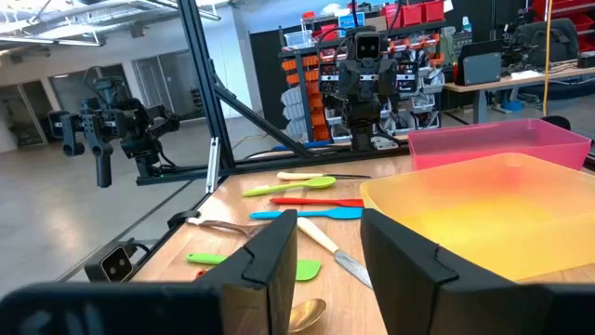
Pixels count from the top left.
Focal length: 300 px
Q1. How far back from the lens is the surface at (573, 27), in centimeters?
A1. roughly 256.0 centimeters

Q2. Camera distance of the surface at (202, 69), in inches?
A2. roughly 28.6 inches

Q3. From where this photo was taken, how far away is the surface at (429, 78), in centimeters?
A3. roughly 210.0 centimeters

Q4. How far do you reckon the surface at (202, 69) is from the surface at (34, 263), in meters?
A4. roughly 2.547 meters

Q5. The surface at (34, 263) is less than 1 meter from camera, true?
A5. no

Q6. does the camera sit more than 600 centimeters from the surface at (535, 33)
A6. no

